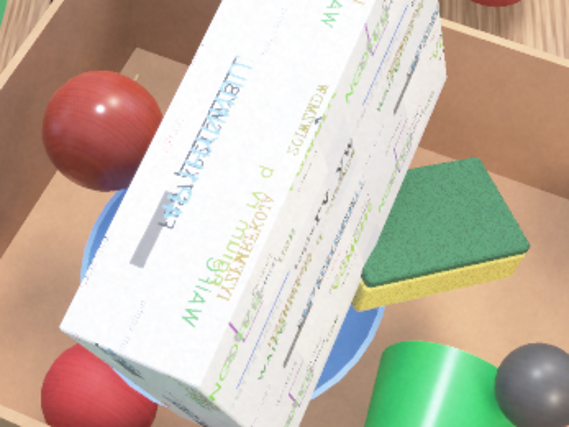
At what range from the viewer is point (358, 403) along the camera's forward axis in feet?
2.17

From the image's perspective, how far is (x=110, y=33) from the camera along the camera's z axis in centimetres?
73.8

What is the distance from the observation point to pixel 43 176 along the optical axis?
71.9 centimetres

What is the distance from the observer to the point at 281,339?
479mm

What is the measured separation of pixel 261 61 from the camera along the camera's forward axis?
442mm

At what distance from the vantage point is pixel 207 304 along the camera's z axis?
41.3cm

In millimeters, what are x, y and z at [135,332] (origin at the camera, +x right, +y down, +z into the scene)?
(-52, 41, 414)

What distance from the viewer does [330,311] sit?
0.54 metres

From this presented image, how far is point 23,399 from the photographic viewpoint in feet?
2.15

